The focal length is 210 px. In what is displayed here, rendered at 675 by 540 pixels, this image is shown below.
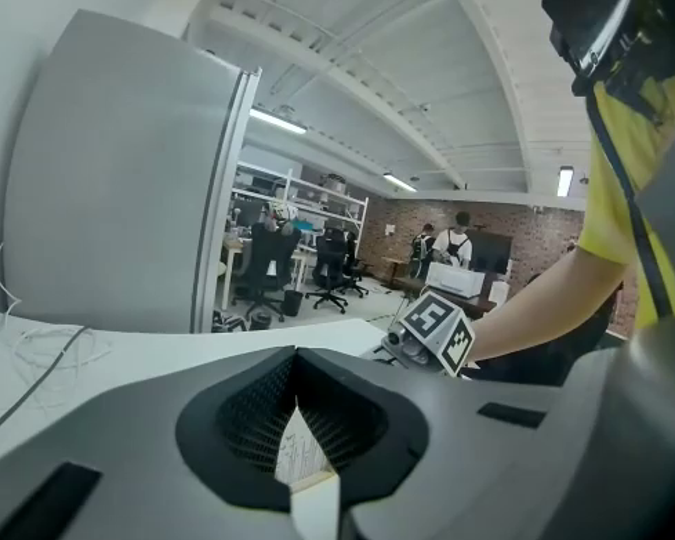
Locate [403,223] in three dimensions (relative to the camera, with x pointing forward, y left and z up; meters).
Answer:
(4.608, -1.509, 1.026)

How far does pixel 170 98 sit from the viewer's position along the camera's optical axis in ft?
0.929

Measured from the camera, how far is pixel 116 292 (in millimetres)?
324

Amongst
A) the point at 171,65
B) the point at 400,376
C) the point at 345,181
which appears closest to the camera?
the point at 400,376

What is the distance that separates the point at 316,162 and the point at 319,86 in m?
1.811

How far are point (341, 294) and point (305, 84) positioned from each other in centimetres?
315.6

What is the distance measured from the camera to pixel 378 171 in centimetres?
427.4

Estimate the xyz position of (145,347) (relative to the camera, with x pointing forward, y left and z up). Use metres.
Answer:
(0.319, 0.390, -0.180)

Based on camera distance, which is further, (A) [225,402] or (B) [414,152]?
(B) [414,152]

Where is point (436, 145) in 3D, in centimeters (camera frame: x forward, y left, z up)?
(307.7, -176.1, 202.6)

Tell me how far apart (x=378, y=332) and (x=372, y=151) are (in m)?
3.967

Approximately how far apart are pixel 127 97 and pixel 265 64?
2.428m

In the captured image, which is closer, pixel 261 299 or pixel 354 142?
pixel 261 299

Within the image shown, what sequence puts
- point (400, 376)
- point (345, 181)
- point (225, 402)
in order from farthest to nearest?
point (345, 181) > point (400, 376) > point (225, 402)

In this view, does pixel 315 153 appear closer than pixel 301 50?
No

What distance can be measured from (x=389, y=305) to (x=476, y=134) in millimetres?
3015

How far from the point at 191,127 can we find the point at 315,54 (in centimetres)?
212.9

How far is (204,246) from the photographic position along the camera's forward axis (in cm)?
46.8

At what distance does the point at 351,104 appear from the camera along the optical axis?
91.14 inches

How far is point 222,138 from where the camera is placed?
0.418 meters

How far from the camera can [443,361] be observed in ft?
0.749

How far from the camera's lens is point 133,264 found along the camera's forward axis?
342mm

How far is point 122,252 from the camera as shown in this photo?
0.316 meters
